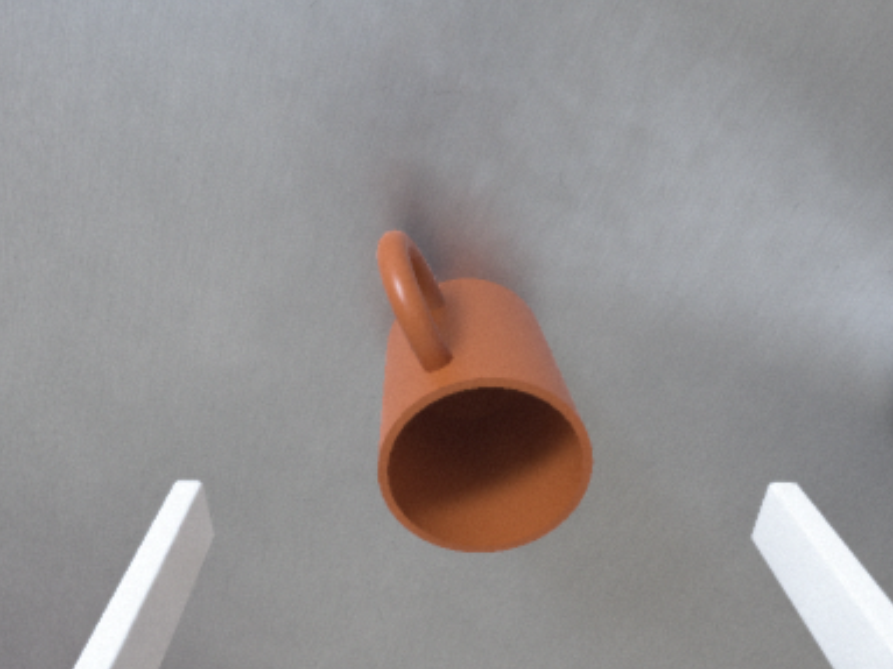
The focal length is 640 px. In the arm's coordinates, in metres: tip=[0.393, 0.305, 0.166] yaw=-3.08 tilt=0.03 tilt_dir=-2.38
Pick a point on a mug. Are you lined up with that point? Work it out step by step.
Mug: at (476, 439)
Spot straight below the gripper: (443, 252)
Gap right in the picture ≈ 0.015 m
Gap up in the picture ≈ -0.073 m
Picture right, in the arm's axes = (cos(yaw), sin(yaw)) = (cos(-3.08), sin(-3.08)) = (-0.998, -0.062)
Picture up, in the arm's axes = (-sin(yaw), cos(yaw)) = (0.062, -0.998)
Move = gap right × picture right + gap up × picture up = 0.015 × (-0.998, -0.062) + (-0.073) × (0.062, -0.998) = (-0.019, 0.072) m
Target = tip + move = (0.393, 0.305) + (-0.019, 0.072) = (0.374, 0.377) m
Distance to move = √((-0.019)² + 0.072²) = 0.074 m
Lined up (within 0.02 m)? 0.074 ≥ 0.02, so no
